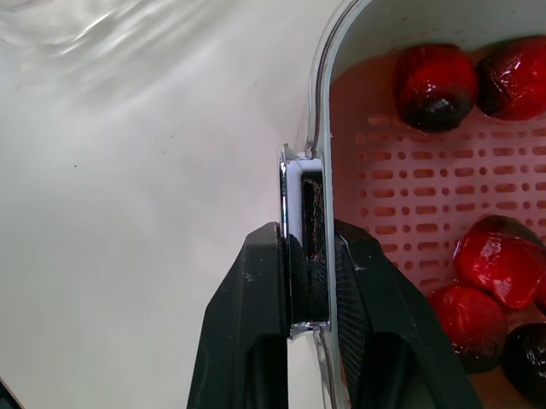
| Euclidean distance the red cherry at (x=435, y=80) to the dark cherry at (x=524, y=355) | 10 cm. |
